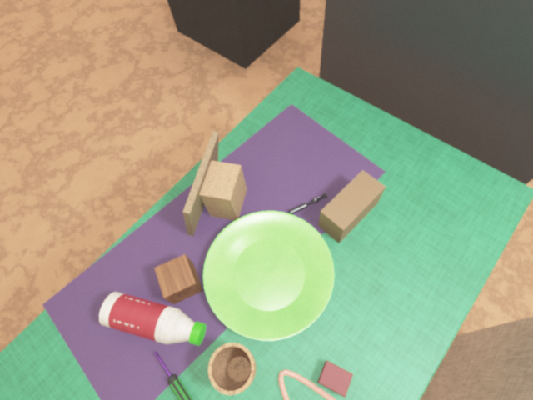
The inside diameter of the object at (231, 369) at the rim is 5.0 centimeters.
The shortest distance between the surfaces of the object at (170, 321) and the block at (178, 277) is 0.6 centimeters.
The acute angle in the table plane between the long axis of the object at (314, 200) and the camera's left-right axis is 26 deg.
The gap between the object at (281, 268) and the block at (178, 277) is 0.6 centimeters.
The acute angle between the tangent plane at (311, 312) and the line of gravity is 63 deg.
